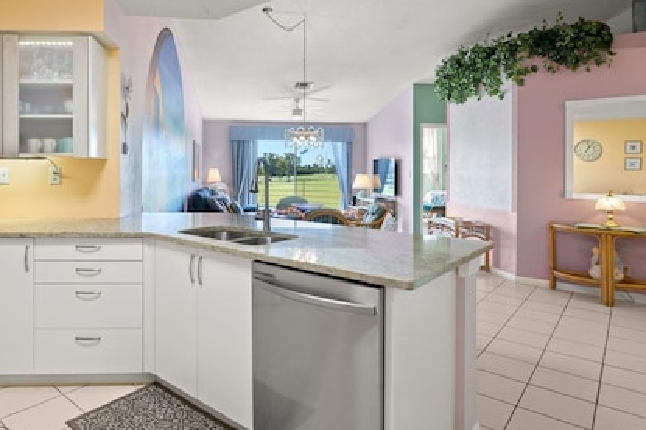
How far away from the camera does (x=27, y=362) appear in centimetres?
206

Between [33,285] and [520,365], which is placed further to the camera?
[520,365]

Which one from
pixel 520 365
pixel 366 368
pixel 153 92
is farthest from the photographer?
pixel 153 92

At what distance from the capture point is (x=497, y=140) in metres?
5.23

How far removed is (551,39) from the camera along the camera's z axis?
175 inches

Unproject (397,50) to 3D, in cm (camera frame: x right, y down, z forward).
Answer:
(96, -220, 558)

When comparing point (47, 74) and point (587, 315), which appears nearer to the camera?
point (47, 74)

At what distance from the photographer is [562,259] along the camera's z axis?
481 centimetres

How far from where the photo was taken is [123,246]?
2.10m

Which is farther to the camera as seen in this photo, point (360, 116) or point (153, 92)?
point (360, 116)

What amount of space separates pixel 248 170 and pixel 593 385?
8178mm

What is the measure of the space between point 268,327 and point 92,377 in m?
1.20

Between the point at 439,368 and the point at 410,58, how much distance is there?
5.09m

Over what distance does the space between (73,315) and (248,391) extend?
1047mm

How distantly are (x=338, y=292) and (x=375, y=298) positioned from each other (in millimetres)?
139

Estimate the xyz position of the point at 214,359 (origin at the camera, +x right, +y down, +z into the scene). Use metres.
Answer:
(-0.51, 0.65, 1.91)

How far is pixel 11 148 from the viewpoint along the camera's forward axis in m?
2.16

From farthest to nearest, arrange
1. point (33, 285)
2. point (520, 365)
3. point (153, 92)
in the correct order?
point (153, 92)
point (520, 365)
point (33, 285)

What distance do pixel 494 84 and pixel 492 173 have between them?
107 centimetres

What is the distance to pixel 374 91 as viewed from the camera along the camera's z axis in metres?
7.63

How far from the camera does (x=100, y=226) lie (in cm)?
221

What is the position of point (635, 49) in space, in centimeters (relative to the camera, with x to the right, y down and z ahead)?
(286, -157, 425)

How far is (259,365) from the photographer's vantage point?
5.70 feet
